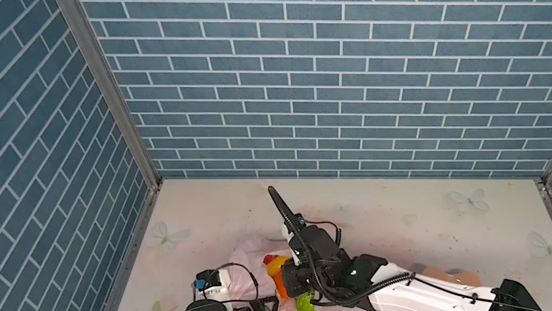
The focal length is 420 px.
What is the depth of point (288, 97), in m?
1.057
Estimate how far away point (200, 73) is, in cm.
100.4
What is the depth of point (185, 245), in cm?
108.7
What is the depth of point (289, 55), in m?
0.970
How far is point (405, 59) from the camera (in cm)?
98.6
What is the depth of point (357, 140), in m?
1.169
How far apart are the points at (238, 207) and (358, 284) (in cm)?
64.5
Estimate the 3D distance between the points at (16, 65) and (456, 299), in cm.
83.2
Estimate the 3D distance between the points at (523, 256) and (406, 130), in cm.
45.1
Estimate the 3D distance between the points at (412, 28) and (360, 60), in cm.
13.4
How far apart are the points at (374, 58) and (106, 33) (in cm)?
60.4
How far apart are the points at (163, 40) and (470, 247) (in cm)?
89.7
